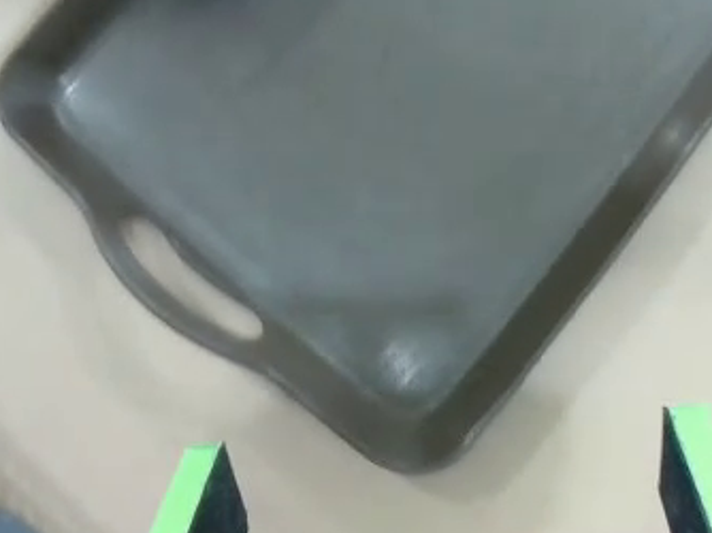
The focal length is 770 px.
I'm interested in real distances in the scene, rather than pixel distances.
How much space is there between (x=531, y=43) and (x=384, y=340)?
163mm

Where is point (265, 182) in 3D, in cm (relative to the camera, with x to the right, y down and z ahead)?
(-4.3, -4.0, 36.6)

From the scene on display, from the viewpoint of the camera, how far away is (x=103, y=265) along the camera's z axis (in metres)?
0.37

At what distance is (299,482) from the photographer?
0.35 metres

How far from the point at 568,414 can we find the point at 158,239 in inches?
8.34

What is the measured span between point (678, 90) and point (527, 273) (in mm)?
125

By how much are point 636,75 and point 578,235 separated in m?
0.09

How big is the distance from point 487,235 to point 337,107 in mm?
94

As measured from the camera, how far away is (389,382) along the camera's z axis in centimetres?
35.4

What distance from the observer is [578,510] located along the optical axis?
34.6 centimetres

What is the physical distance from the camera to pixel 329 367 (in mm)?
354

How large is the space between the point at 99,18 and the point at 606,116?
0.26 metres

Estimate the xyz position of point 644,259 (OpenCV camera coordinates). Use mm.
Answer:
(141, -3, 359)

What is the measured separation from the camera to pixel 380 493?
0.35 metres

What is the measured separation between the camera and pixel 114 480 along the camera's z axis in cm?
35.6

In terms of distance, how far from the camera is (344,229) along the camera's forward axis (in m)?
0.36

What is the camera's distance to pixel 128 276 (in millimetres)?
329

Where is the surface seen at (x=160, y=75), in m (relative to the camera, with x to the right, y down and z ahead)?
(-0.099, -0.095, 0.374)
